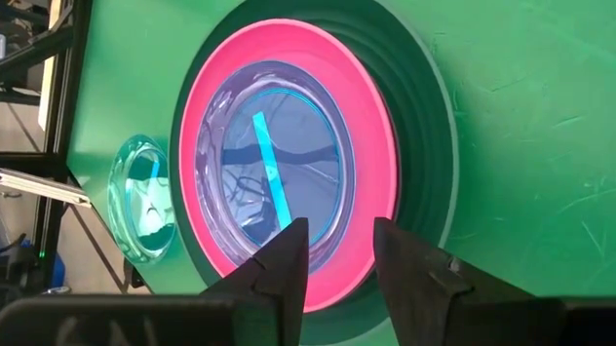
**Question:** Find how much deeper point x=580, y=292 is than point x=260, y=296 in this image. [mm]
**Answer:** 92mm

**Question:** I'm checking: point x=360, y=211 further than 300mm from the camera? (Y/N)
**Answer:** N

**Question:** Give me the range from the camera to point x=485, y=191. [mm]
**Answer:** 173mm

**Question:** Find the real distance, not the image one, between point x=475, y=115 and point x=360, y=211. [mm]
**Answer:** 83mm

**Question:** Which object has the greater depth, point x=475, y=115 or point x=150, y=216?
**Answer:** point x=150, y=216

